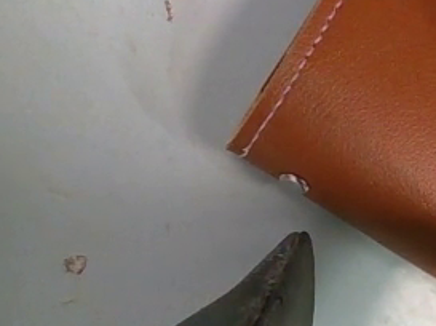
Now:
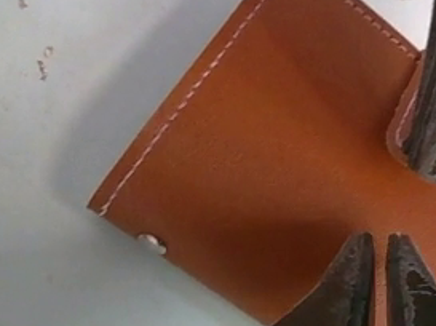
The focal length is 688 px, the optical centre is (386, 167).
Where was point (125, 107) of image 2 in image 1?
[249, 53]
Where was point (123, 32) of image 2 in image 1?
out of view
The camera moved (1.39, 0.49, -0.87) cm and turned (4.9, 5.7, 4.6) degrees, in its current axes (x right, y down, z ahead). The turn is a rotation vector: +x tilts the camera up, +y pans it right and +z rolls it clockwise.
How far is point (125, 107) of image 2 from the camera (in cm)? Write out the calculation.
Match in image 1: (249, 53)
Lens distortion: small
Without the rotation = (249, 53) rotated by (-4.9, -5.7, -4.6) degrees = (171, 125)
Parallax in x = 171 − 125 = 46 px
Pixels from centre = 171 − 386 = -215 px
Depth = (focal length × move right − pixels from centre × move ahead) / parallax = (688 × 1.39 − (-215) × (-0.87)) / 46 = (956.32 − 187.05) / 46 = 769.27 / 46 = 16.7 cm
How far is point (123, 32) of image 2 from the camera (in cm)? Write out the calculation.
Match in image 1: out of view, so can't triangulate
Depth by eye ≈ 16.4 cm
